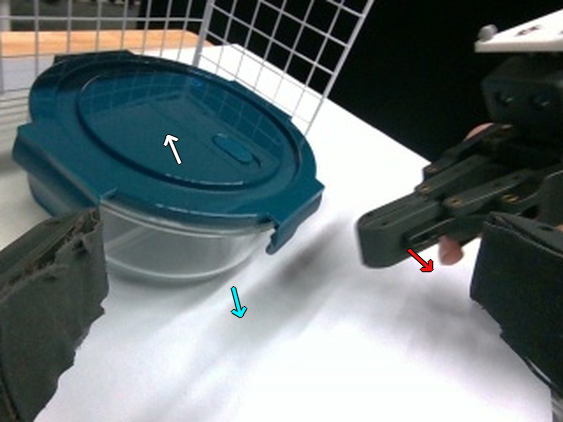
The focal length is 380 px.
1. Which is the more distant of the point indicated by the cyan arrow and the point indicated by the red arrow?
The point indicated by the red arrow is further.
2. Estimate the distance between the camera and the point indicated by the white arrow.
The depth is 199 mm.
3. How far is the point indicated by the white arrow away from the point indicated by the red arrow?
Estimated: 247 mm.
